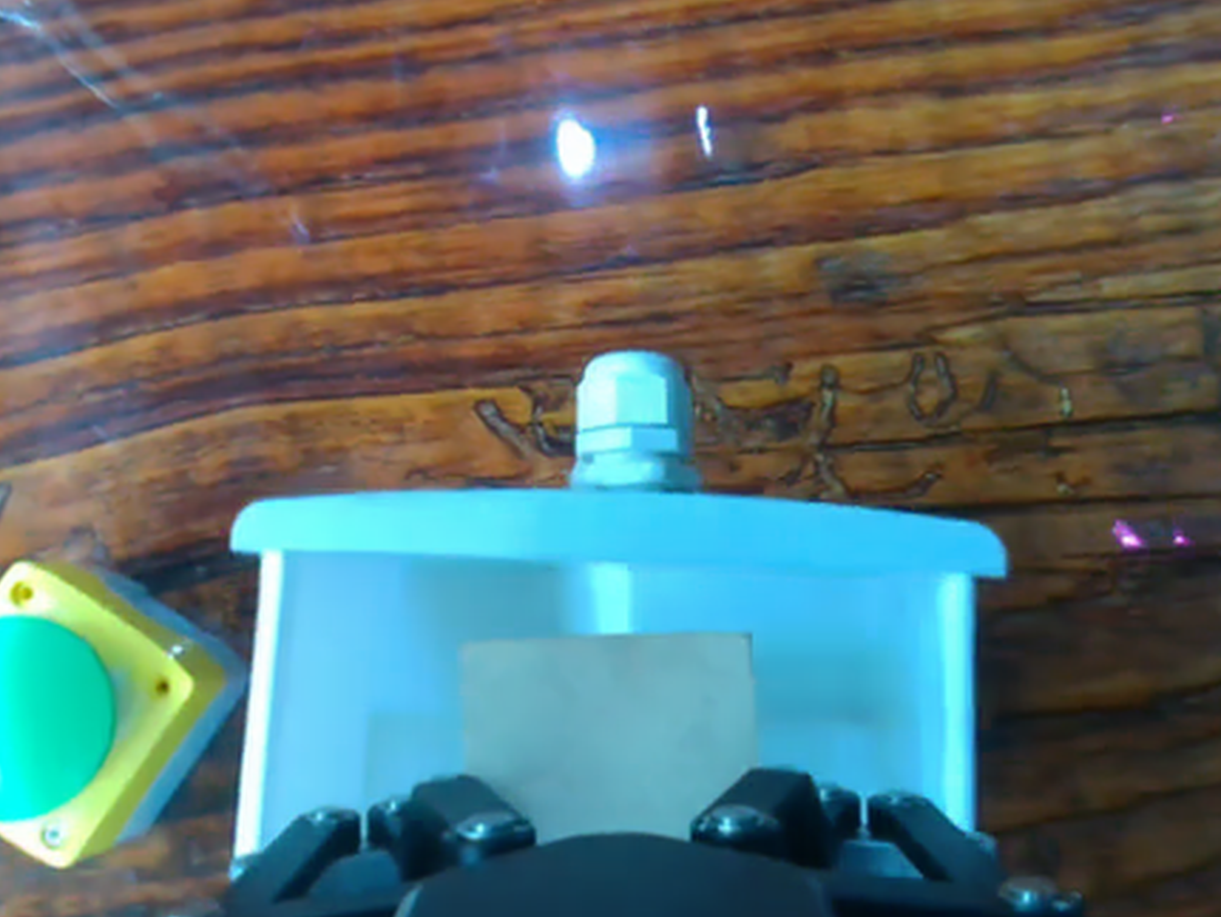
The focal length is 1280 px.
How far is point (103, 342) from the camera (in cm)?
47.9
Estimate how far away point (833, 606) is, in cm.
31.8
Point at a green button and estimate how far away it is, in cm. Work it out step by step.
Position in the image: (12, 711)
Edges: (12, 617), (12, 819)
Span in pixels = 819 - 617 = 202 px
Real span ~ 5.7 cm
Depth = focal length * real span / span in pixels = 1280 * 5.7 / 202 = 36.1 cm
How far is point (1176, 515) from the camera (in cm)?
46.3
